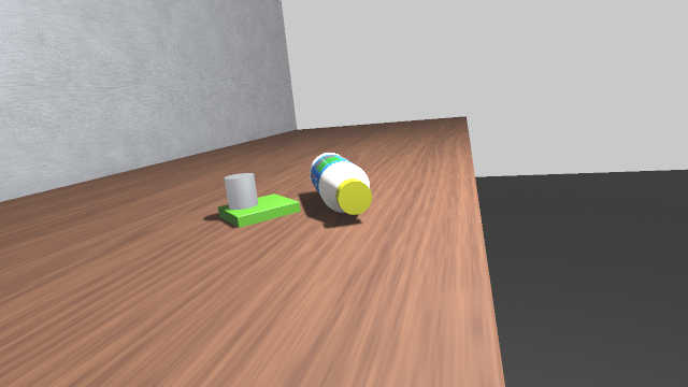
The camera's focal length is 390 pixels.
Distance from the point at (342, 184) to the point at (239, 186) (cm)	11.4
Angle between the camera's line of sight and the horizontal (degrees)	13
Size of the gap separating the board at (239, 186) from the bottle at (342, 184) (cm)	2.2
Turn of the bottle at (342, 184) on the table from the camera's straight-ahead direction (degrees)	10
